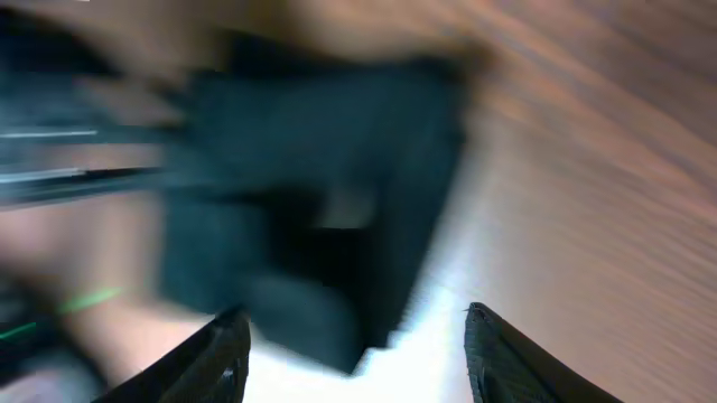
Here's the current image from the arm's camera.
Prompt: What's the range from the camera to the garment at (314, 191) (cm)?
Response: Approximately 22.5cm.

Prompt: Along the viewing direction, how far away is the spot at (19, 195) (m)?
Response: Its depth is about 0.152m.

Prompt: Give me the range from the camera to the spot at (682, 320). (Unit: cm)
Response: It's roughly 17.5cm from the lens.

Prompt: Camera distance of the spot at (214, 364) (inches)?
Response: Roughly 2.8in.

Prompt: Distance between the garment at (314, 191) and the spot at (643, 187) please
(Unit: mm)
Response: The distance is about 172mm.

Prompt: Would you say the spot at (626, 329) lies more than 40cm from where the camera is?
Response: no

